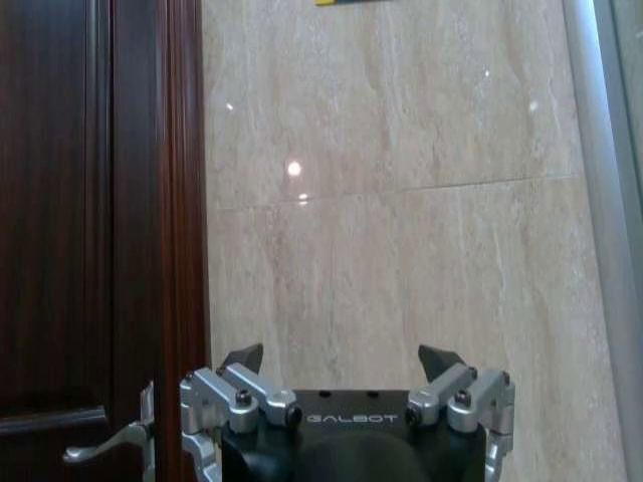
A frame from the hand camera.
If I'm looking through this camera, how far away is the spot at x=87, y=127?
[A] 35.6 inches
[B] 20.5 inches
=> [B] 20.5 inches
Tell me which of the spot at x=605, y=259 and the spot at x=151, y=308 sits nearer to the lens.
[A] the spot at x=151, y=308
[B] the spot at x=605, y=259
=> [B] the spot at x=605, y=259
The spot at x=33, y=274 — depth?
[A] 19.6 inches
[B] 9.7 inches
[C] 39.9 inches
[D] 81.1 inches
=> [A] 19.6 inches
